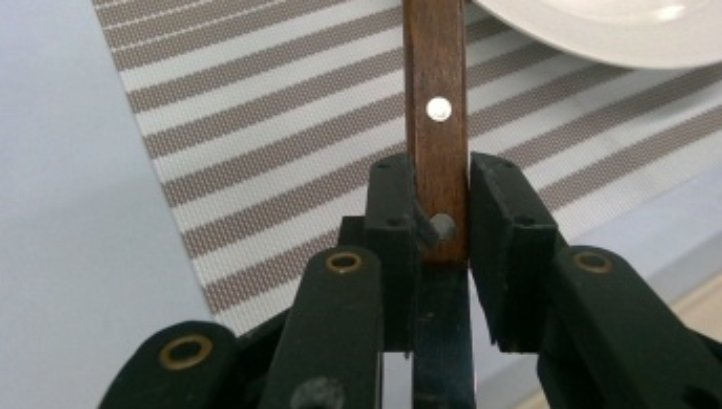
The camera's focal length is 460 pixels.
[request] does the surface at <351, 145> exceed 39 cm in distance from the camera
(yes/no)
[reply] no
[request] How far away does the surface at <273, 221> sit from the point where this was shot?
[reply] 18.6 cm
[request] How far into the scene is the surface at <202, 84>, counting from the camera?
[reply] 20.3 cm
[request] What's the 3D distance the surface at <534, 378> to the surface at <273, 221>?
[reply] 11.7 cm
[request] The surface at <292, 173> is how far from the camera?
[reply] 19.2 cm
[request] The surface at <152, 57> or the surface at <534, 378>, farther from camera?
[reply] the surface at <152, 57>
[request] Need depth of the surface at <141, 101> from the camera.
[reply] 19.8 cm
